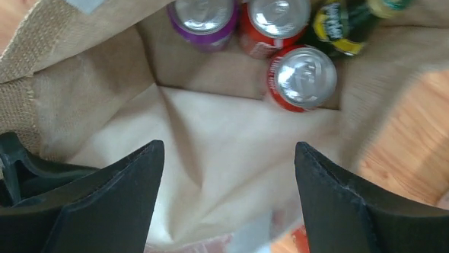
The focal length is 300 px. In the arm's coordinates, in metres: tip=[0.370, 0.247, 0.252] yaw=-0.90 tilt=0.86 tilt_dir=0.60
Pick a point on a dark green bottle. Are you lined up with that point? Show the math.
Dark green bottle: at (346, 17)
Where the gripper would land if lowered straight down: (221, 123)
Gap right in the picture: about 0.103 m
Gap up in the picture: about 0.097 m
Picture right, in the arm's axes = (cos(yaw), sin(yaw)) = (cos(-0.90), sin(-0.90)) = (0.622, -0.783)
Picture up, in the arm's axes = (-sin(yaw), cos(yaw)) = (0.783, 0.622)
Move = gap right * picture right + gap up * picture up = 0.103 * (0.622, -0.783) + 0.097 * (0.783, 0.622) = (0.140, -0.020) m
Target = tip + move = (0.370, 0.247) + (0.140, -0.020) = (0.510, 0.227) m
Distance to move = sqrt(0.140^2 + (-0.020)^2) = 0.141 m
Lined up (within 0.02 m)? 0.141 >= 0.02, so no
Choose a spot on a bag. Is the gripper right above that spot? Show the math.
Bag: at (91, 81)
Where the gripper would land if lowered straight down: (221, 123)
Gap right in the picture: about -0.106 m
Gap up in the picture: about 0.041 m
Picture right, in the arm's axes = (cos(yaw), sin(yaw)) = (cos(-0.90), sin(-0.90)) = (0.622, -0.783)
Picture up, in the arm's axes = (-sin(yaw), cos(yaw)) = (0.783, 0.622)
Move = gap right * picture right + gap up * picture up = -0.106 * (0.622, -0.783) + 0.041 * (0.783, 0.622) = (-0.034, 0.108) m
Target = tip + move = (0.370, 0.247) + (-0.034, 0.108) = (0.336, 0.355) m
Distance to move = sqrt((-0.034)^2 + 0.108^2) = 0.113 m
Lined up (within 0.02 m)? 0.113 >= 0.02, so no
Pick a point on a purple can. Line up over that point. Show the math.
Purple can: at (201, 10)
Where the gripper would land if lowered straight down: (221, 123)
Gap right in the picture: about -0.020 m
Gap up in the picture: about 0.105 m
Picture right, in the arm's axes = (cos(yaw), sin(yaw)) = (cos(-0.90), sin(-0.90)) = (0.622, -0.783)
Picture up, in the arm's axes = (-sin(yaw), cos(yaw)) = (0.783, 0.622)
Move = gap right * picture right + gap up * picture up = -0.020 * (0.622, -0.783) + 0.105 * (0.783, 0.622) = (0.070, 0.081) m
Target = tip + move = (0.370, 0.247) + (0.070, 0.081) = (0.440, 0.328) m
Distance to move = sqrt(0.070^2 + 0.081^2) = 0.107 m
Lined up to begin with (within 0.02 m)? 0.107 >= 0.02, so no
